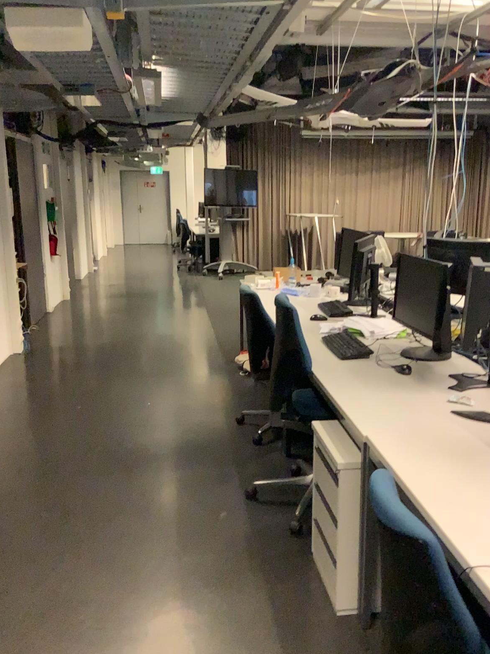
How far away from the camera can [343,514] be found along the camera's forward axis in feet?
7.88

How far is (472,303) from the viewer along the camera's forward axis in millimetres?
2894

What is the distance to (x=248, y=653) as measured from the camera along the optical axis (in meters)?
2.24

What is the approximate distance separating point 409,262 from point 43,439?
8.15 feet

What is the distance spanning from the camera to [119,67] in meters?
3.51

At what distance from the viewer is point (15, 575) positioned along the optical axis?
2.71m

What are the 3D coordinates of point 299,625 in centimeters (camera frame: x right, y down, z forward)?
(20, 108, 240)

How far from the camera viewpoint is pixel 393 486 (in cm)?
166

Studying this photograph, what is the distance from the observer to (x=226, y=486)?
3.52m

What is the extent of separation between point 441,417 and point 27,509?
2058 mm

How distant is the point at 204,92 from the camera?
393 centimetres

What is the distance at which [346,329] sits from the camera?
3.91 m

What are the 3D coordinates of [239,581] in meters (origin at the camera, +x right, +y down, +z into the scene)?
(-0.02, 1.02, 2.66)

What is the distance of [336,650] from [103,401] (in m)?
3.06

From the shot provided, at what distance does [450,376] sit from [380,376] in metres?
0.30

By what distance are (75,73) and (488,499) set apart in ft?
9.17

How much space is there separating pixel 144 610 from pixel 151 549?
0.42 meters

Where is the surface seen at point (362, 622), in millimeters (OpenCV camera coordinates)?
(428, 1079, 2409)
